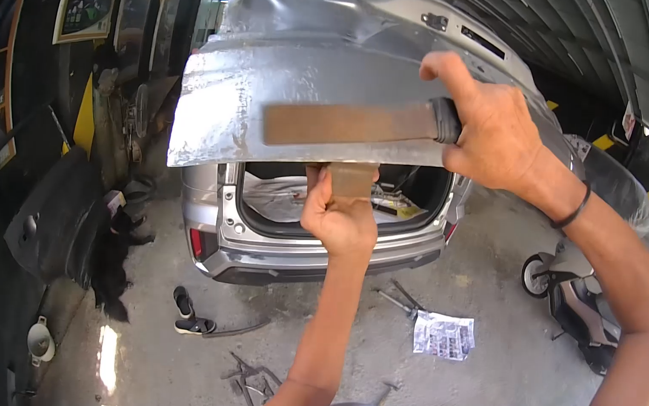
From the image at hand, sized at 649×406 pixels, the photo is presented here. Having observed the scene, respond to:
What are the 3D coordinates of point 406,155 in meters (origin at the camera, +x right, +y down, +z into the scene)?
(0.089, -0.053, 0.277)

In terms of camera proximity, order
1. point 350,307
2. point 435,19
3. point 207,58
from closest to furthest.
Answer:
point 207,58
point 350,307
point 435,19

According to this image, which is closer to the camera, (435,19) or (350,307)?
(350,307)

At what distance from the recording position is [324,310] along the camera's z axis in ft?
0.971

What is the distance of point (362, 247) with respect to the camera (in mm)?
284

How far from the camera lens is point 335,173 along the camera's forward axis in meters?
0.282

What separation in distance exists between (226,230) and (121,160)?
2.029 metres

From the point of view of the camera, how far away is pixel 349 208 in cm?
30.2

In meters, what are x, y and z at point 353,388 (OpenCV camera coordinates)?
(0.141, 1.062, 1.232)

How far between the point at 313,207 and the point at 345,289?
0.103 metres

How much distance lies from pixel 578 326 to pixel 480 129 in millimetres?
3215

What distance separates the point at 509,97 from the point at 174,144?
0.297 metres

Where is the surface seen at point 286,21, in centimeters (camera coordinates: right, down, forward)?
(-7.0, -29.7, 35.4)

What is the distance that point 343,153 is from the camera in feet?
0.847

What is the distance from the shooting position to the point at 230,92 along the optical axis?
249 mm

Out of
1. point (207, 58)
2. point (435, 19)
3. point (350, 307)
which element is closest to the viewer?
point (207, 58)

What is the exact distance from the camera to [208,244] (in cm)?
106.3

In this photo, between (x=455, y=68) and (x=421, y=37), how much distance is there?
482 millimetres

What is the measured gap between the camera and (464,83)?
0.141m

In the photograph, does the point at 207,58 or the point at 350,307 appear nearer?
the point at 207,58

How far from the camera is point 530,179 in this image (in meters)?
0.158

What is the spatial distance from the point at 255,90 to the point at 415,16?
0.440 metres

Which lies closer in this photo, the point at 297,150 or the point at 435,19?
the point at 297,150
